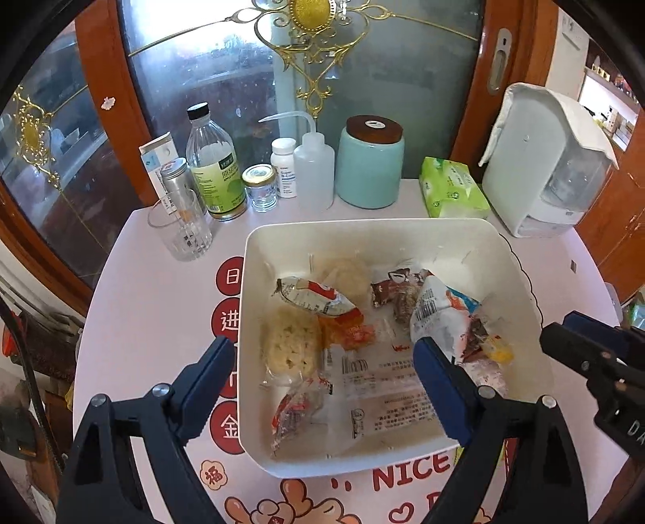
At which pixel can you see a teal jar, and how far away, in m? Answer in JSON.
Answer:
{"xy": [369, 165], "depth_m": 0.331}

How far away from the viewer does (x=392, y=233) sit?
283mm

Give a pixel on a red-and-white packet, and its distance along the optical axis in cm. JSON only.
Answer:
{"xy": [319, 298], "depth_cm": 21.9}

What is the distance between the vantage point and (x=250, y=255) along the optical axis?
0.825ft

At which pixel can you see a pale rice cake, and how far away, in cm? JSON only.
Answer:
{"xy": [290, 343], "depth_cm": 24.4}

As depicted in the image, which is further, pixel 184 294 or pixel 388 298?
pixel 184 294

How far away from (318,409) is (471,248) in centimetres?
29.1

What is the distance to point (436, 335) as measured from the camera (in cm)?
19.8

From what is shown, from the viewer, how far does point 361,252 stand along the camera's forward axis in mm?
307

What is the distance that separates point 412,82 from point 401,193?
217mm

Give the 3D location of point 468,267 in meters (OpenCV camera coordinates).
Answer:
(0.221, -0.009, 0.326)

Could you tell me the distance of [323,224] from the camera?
0.266 m

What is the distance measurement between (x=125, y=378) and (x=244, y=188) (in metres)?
0.349

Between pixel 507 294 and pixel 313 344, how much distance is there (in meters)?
0.245

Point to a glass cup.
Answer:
[182, 230]

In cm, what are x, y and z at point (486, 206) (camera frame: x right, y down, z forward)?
(27.1, -10.9, 32.9)

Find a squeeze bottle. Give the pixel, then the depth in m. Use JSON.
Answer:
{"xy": [315, 169], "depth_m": 0.337}

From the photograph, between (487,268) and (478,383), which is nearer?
(478,383)

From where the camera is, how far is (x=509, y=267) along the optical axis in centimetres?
24.2

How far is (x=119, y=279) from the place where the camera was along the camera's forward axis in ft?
1.082

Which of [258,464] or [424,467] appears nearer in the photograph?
[258,464]

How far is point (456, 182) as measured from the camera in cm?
34.1

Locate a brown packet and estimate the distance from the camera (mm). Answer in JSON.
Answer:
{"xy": [393, 288], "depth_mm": 293}
